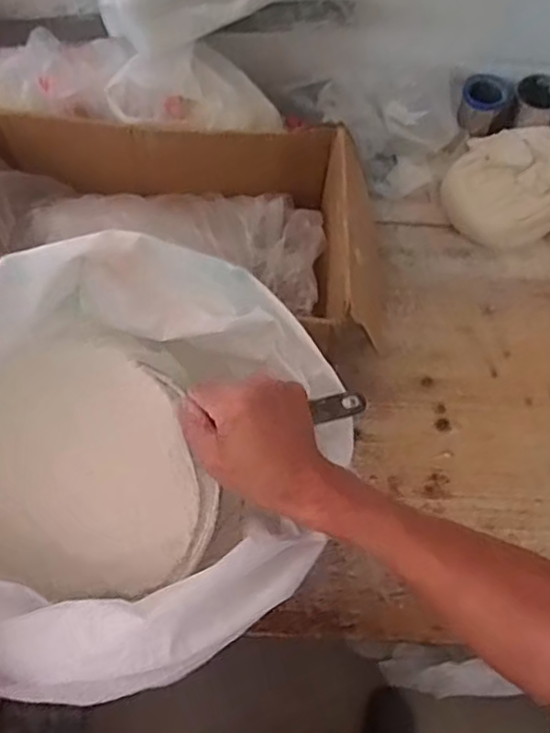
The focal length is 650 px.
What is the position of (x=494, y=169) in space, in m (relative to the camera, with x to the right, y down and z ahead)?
(0.340, -0.306, 1.009)

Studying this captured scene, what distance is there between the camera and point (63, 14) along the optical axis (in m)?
0.92

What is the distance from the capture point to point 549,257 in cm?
102.8

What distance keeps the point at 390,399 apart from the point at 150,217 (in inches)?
16.55

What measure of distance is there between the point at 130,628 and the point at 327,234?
0.64m

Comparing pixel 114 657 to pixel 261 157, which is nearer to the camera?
pixel 114 657

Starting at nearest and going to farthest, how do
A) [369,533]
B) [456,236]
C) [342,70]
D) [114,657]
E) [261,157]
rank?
[114,657] < [369,533] < [261,157] < [342,70] < [456,236]

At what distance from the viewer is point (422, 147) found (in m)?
1.04

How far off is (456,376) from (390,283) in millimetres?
178

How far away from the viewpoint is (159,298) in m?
0.51

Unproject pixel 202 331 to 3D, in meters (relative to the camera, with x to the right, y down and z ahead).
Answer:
(-0.059, -0.029, 0.530)

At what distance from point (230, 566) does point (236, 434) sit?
9.3cm

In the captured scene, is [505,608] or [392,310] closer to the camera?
[505,608]

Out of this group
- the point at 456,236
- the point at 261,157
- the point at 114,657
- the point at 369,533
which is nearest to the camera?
the point at 114,657

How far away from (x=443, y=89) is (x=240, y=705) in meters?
1.22

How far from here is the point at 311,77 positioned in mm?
953

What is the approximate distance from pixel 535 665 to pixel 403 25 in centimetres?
83.8

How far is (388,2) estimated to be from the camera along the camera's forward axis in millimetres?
901

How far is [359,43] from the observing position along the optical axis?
0.96 m

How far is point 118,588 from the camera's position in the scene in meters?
0.50

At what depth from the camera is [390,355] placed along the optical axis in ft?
3.19

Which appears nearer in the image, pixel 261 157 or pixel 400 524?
pixel 400 524

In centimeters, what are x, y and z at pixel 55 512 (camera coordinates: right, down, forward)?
(-16.5, 11.0, 48.5)
